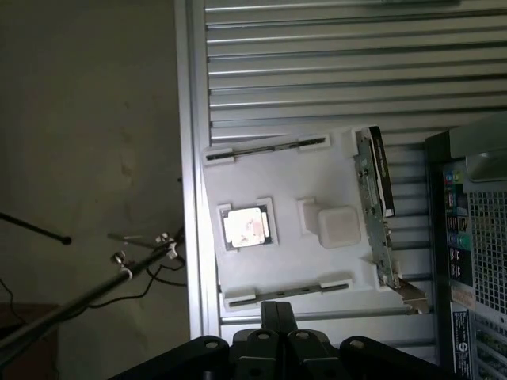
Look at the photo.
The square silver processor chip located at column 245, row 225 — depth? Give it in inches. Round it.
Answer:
14
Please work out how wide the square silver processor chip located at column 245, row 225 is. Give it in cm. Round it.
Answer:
5
